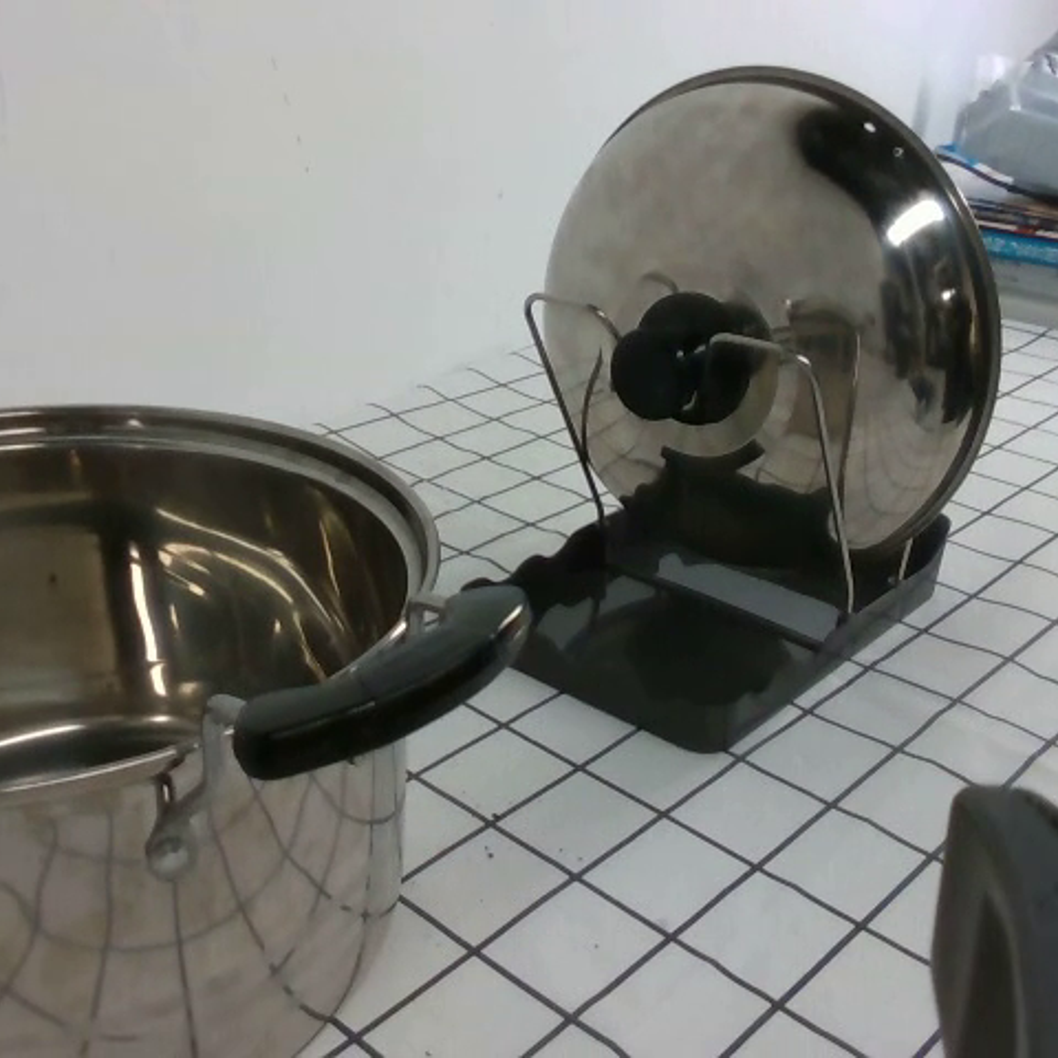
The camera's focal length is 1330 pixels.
The span of the pot lid from edge to edge is 0.194 m.
In this image, the depth of the pot lid is roughly 0.515 m.
